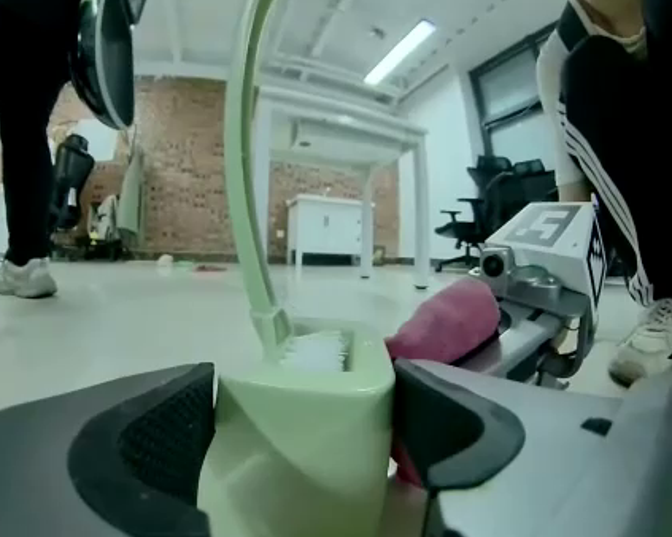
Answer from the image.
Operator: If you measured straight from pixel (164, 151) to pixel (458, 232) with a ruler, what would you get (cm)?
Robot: 339 centimetres
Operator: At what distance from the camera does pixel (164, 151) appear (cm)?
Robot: 223 centimetres
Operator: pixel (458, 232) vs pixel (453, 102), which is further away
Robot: Pixel (453, 102)
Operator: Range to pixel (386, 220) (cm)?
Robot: 365 centimetres
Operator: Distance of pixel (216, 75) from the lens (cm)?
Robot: 235 centimetres
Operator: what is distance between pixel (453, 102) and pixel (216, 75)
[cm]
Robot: 319 centimetres
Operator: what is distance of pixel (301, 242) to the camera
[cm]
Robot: 263 centimetres
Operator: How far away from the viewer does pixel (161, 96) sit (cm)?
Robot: 211 centimetres
